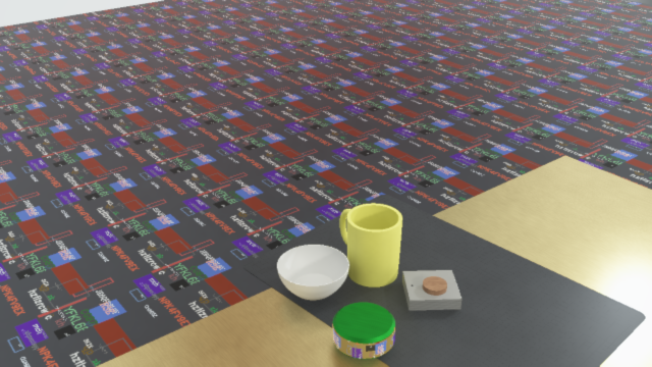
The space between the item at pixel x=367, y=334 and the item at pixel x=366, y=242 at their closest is 79 millimetres.
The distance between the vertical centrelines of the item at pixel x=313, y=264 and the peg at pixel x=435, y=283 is 182 millimetres.
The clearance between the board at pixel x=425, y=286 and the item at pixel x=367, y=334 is 52 millimetres.
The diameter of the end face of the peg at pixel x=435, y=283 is 36 millimetres.
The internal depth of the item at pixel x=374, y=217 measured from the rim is 97 millimetres.
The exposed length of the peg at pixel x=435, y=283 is 9 millimetres.
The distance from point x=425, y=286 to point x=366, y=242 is 108 millimetres.
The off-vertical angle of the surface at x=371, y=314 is 90°.
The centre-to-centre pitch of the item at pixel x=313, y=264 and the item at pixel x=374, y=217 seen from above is 101 millimetres.
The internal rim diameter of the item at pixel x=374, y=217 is 74 millimetres.
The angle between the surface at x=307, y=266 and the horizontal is 52°.
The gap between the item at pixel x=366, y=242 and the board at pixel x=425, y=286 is 11 millimetres.
